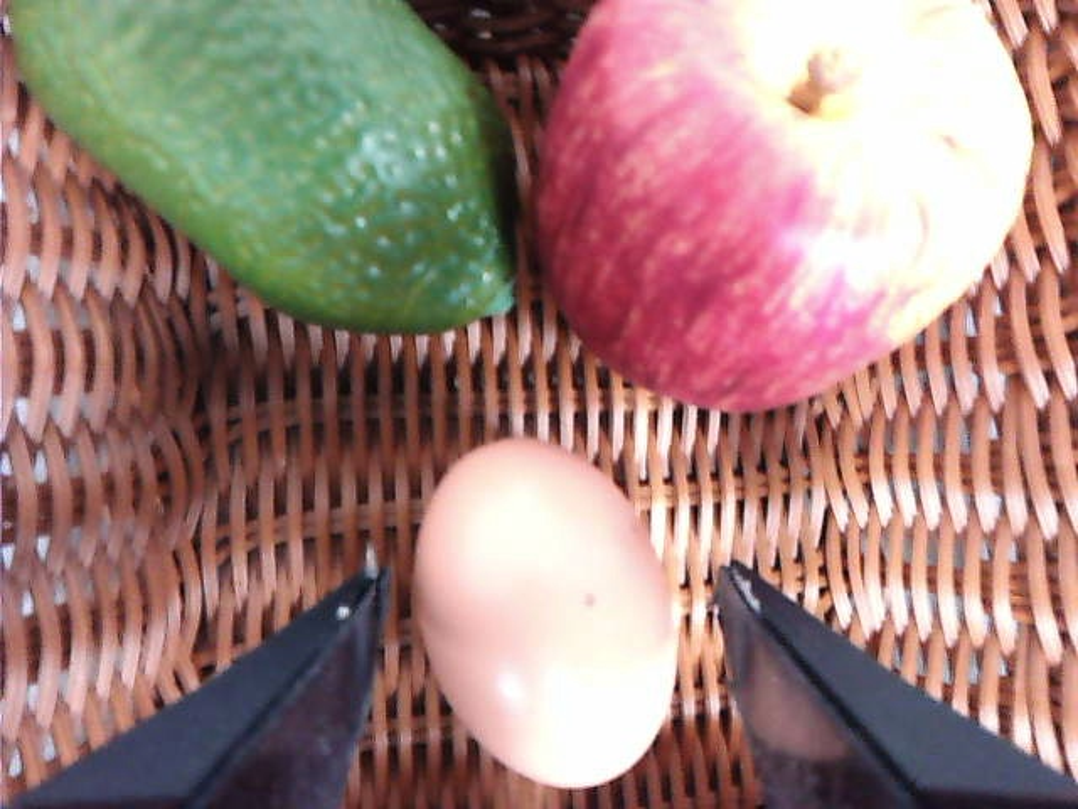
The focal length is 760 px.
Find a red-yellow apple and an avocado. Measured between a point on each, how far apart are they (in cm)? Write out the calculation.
Red-yellow apple: at (780, 181), depth ≈ 9.3 cm
Avocado: at (324, 147), depth ≈ 10.4 cm
Gap across the image ≈ 5.9 cm
Depth gap = 10.4 - 9.3 = 1.1 cm
Distance = √(gap across the image² + depth gap²) = √(5.9² + 1.1²) = 6.0 cm
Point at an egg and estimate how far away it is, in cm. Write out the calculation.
Pixel: (544, 597)
Edge pixels: (426, 653), (664, 574)
Span in pixels = √((664 - 426)² + (653 - 574)²) = 251 px
Physical span ≈ 4.2 cm
Depth = focal length · physical span / span in pixels = 760 · 4.2 / 251 = 12.7 cm
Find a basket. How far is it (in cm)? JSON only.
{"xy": [211, 454], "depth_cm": 14.8}
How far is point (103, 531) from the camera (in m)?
0.128
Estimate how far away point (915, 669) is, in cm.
15.1
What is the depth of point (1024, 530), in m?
0.135
